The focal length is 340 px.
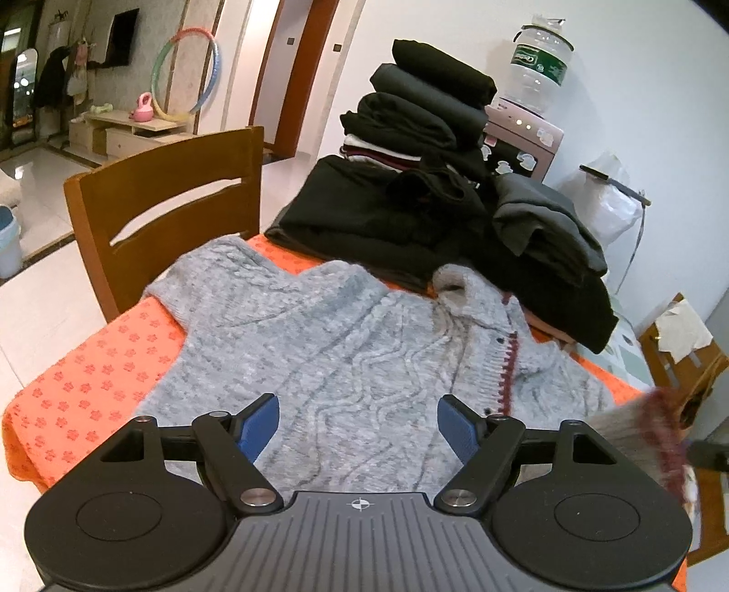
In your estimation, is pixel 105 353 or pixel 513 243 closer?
pixel 105 353

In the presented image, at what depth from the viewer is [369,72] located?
1044 millimetres

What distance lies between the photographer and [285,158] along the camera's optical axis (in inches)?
135.81

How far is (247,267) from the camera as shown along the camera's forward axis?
0.38m

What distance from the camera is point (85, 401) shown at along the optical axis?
0.705 feet

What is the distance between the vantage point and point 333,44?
8.803 ft

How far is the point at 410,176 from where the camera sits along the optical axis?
15.97 inches

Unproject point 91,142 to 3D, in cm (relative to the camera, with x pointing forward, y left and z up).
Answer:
(241.7, 285.2, 184.4)

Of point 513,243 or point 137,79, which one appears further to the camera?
point 137,79

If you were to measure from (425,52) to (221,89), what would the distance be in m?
2.42

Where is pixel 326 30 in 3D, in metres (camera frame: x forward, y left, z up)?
(2.585, 0.341, 2.948)

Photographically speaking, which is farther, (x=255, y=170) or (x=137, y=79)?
(x=137, y=79)

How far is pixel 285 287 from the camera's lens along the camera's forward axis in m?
0.36

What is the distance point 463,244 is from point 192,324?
1.084 ft

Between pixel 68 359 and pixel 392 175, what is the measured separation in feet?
1.66

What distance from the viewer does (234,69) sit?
1976mm

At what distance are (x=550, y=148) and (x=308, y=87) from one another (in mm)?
3155

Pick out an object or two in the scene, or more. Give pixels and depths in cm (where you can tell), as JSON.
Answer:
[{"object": "water dispenser", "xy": [528, 119]}, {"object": "wooden chair", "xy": [164, 205], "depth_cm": 46.6}, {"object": "grey cable-knit cardigan", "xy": [346, 360]}, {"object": "orange tablecloth", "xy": [92, 386], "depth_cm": 22.7}]
